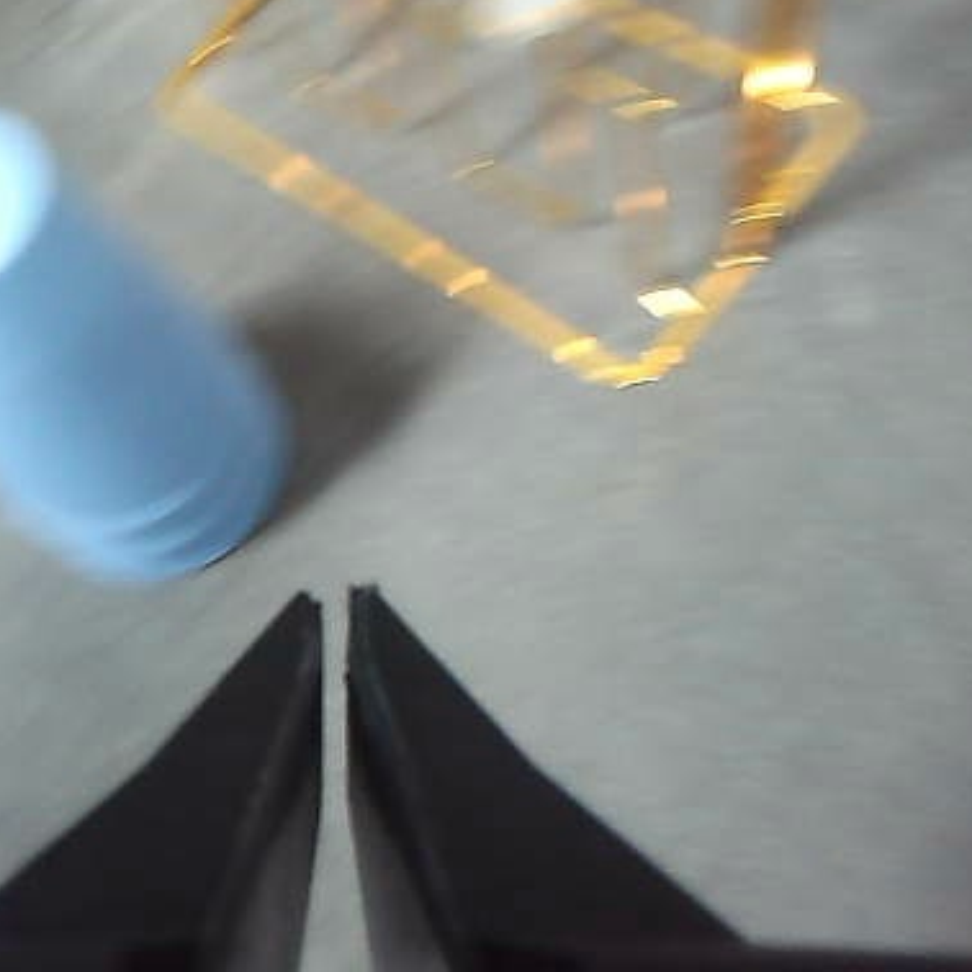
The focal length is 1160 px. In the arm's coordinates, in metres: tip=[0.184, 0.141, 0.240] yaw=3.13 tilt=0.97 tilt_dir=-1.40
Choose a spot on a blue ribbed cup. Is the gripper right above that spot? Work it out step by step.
Blue ribbed cup: pixel (117, 420)
Spot straight below the gripper: (540, 916)
Gap right in the image ≈ -0.090 m
Gap up in the image ≈ 0.107 m
Image right, in the arm's axes = (cos(yaw), sin(yaw)) = (cos(3.13), sin(3.13)) = (-1.000, 0.012)
Image up, in the arm's axes = (-sin(yaw), cos(yaw)) = (-0.012, -1.000)
Move = gap right × image right + gap up × image up = -0.090 × (-1.000, 0.012) + 0.107 × (-0.012, -1.000) = (0.089, -0.108) m
Goal = tip + move = (0.184, 0.141) + (0.089, -0.108) = (0.273, 0.033) m
Distance to move = √(0.089² + (-0.108)²) = 0.140 m
Lined up (within 0.02 m)? 0.140 ≥ 0.02, so no
